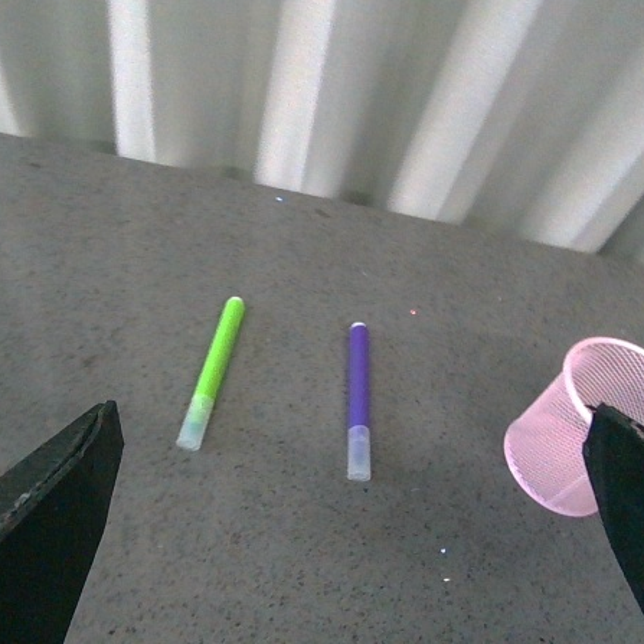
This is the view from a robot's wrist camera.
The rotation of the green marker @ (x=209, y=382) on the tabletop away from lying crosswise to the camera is 81 degrees.
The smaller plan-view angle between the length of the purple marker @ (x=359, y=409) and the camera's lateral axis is 88 degrees.
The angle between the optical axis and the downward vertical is 43 degrees.
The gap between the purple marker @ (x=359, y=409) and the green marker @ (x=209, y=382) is 8.5 cm.
